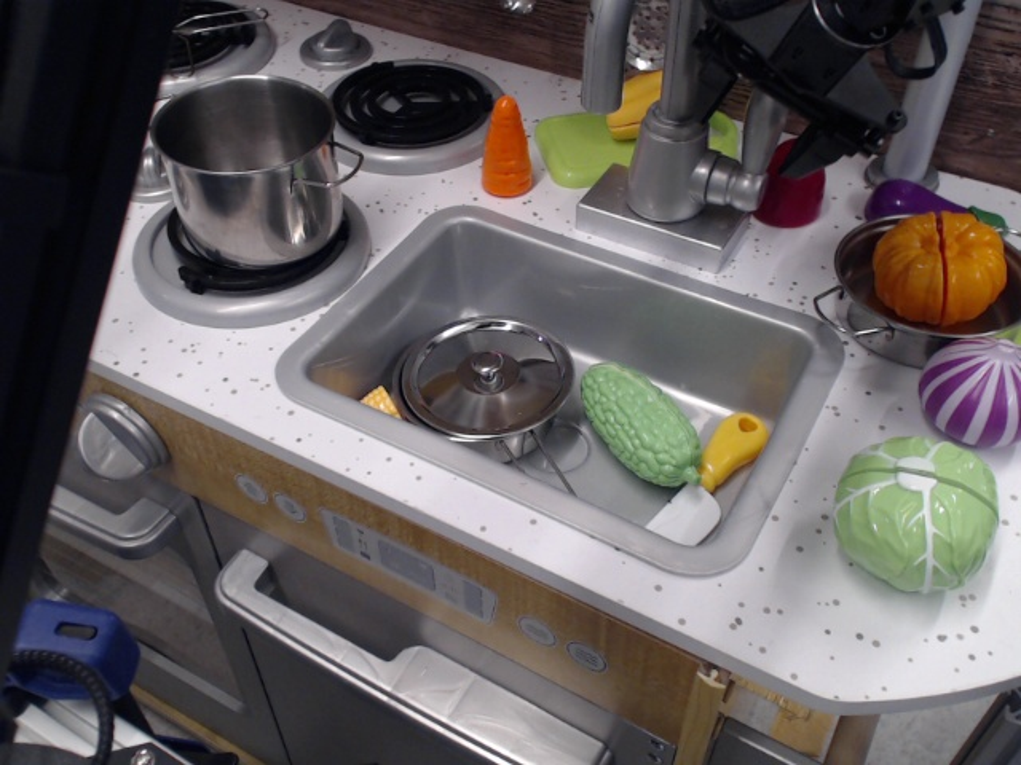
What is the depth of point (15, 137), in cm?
14.6
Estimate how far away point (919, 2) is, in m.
0.37
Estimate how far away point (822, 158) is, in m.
0.49
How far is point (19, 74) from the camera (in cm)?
14.4
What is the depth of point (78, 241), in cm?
16.1
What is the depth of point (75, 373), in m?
0.17
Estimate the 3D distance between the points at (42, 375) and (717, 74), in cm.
38.4
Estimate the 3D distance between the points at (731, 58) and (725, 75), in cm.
0.9
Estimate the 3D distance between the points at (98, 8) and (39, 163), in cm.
2.5
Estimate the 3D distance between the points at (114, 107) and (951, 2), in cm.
35.4
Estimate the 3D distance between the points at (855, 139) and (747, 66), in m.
0.06
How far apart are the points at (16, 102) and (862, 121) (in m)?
0.41
